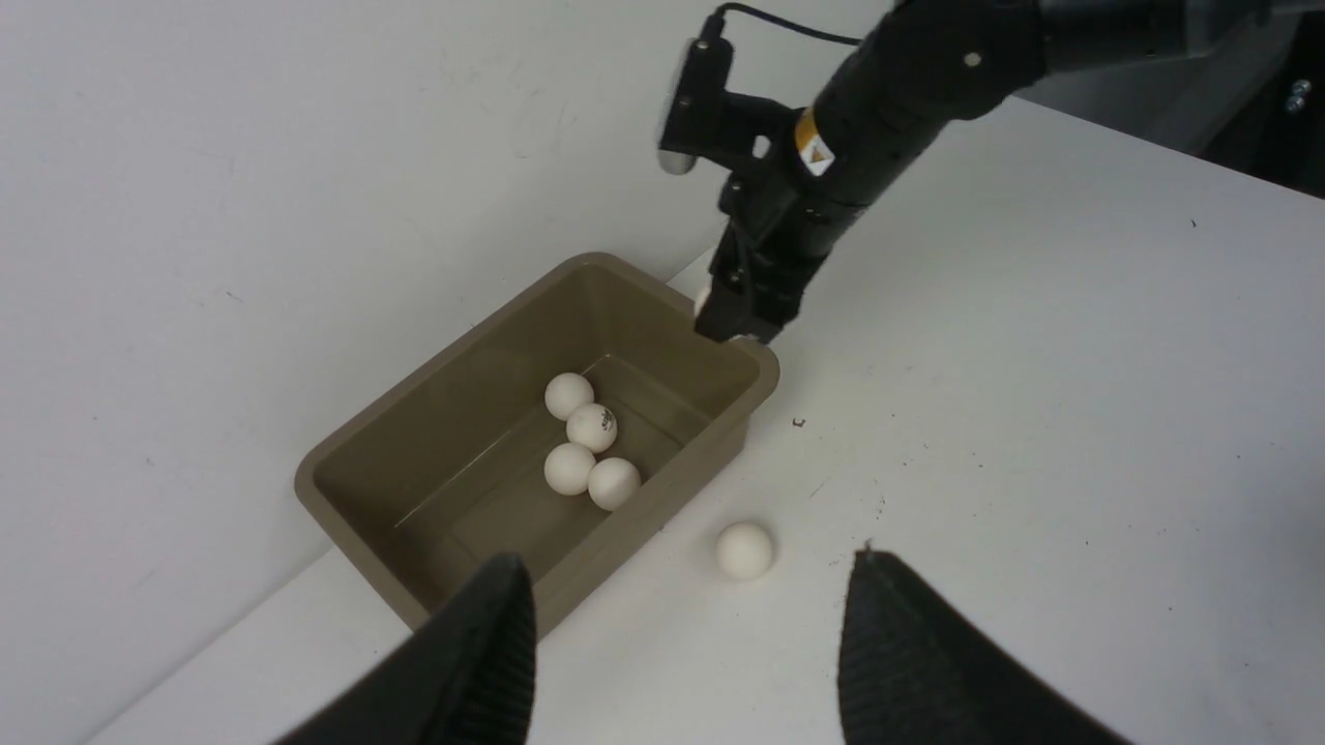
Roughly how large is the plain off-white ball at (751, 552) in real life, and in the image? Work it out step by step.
Actual size ≈ 3.9 cm
Edges: (715, 552), (773, 552)
Size in pixels = 773 - 715 = 58 px
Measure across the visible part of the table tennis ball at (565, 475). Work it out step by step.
Actual size ≈ 3.8 cm
Edges: (560, 492), (576, 444)
Size in pixels = sqrt((576 - 560)^2 + (492 - 444)^2) = 51 px
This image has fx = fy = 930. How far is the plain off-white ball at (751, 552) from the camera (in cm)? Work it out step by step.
Distance = focal length * actual size / size in pixels = 930 * 3.9 / 58 = 62.5 cm
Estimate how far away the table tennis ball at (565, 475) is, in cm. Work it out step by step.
Distance = focal length * actual size / size in pixels = 930 * 3.8 / 51 = 69.3 cm
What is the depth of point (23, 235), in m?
0.48
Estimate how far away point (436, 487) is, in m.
0.74
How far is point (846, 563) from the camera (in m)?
0.64
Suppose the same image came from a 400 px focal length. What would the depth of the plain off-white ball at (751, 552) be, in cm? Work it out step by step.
Distance = focal length * actual size / size in pixels = 400 * 3.9 / 58 = 26.9 cm
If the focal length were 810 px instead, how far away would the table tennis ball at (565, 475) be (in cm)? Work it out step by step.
Distance = focal length * actual size / size in pixels = 810 * 3.8 / 51 = 60.4 cm
